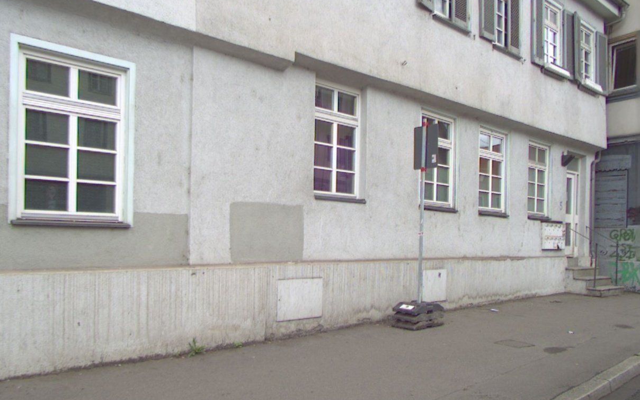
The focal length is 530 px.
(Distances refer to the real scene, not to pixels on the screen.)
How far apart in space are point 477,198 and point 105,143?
7.29 meters

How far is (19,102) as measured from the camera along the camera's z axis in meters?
4.81

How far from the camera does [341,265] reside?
296 inches

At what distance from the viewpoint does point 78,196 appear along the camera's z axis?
512 cm

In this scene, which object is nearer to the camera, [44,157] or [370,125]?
[44,157]

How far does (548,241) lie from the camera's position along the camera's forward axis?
1237 centimetres

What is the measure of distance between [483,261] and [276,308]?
5208mm

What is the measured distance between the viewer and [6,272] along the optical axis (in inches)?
175

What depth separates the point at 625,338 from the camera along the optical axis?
746cm

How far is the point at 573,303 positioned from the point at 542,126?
145 inches

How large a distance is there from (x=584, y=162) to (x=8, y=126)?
13629mm

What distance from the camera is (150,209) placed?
18.4 feet

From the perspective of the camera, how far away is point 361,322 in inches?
304

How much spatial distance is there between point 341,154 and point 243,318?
3201 mm

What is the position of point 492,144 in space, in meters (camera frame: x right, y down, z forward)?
(3.46, -1.05, 11.11)

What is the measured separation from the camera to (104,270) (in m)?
5.04

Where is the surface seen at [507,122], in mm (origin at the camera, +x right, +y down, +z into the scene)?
(3788, -1498, 11293)

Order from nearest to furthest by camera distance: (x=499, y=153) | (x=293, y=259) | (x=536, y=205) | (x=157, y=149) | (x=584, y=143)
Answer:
(x=157, y=149) → (x=293, y=259) → (x=499, y=153) → (x=536, y=205) → (x=584, y=143)

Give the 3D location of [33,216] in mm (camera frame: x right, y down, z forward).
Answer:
(-2755, 146, 4833)

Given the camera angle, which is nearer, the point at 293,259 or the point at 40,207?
the point at 40,207

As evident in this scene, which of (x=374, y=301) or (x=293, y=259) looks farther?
(x=374, y=301)

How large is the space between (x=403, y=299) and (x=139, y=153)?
485 centimetres

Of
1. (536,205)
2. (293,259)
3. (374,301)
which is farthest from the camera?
(536,205)
